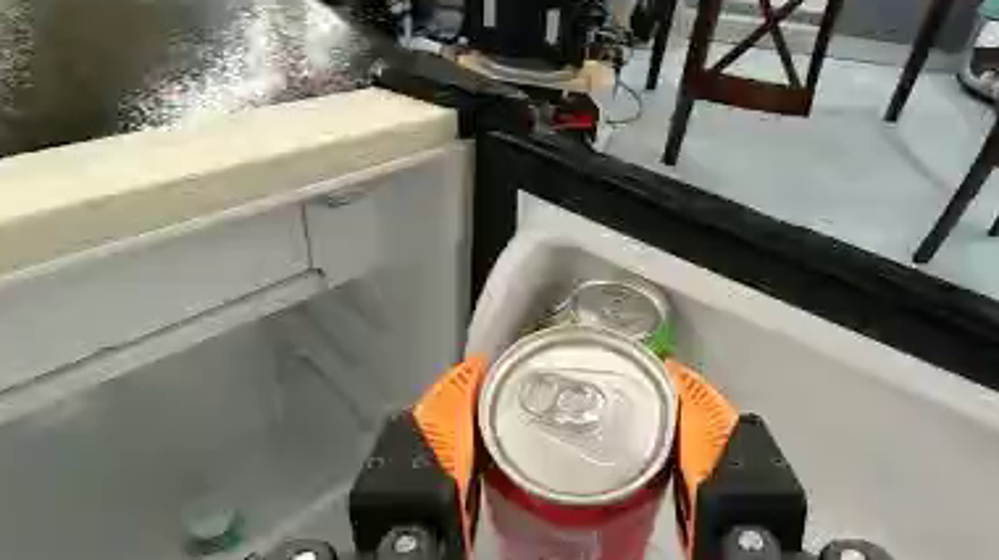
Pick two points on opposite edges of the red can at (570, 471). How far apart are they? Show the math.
Actual size ≈ 4.1 cm
Edges: (490, 471), (666, 471)
Apparent size = 666 - 490 = 176 px
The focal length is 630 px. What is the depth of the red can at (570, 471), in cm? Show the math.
Distance from the camera = focal length · actual size / apparent size = 630 · 4.1 / 176 = 14.7 cm
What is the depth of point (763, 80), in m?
2.09
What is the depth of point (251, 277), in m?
0.41
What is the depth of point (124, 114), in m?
0.30
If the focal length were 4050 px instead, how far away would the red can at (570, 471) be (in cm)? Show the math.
Distance from the camera = focal length · actual size / apparent size = 4050 · 4.1 / 176 = 94.3 cm
